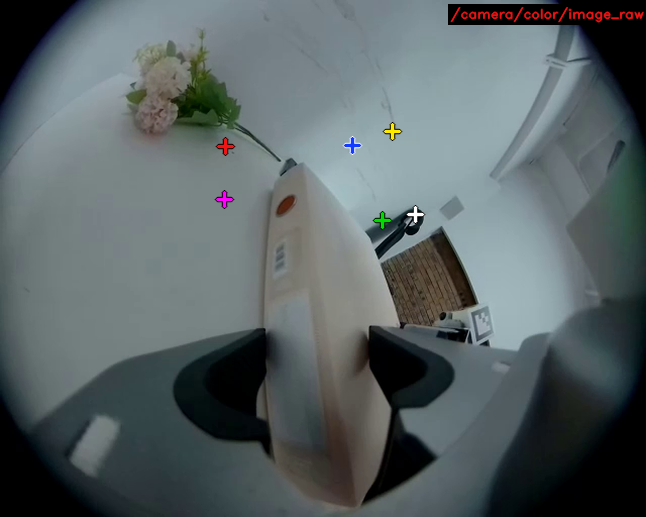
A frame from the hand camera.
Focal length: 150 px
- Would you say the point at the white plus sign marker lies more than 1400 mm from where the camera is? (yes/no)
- No.
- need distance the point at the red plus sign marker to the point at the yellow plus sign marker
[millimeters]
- 436 mm.
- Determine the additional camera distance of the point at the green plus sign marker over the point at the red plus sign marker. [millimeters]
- 824 mm.
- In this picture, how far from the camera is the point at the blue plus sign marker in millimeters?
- 360 mm.
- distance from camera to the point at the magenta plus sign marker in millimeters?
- 138 mm.
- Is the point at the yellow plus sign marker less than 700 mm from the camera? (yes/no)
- Yes.
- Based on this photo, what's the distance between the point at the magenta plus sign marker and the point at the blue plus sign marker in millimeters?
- 380 mm.
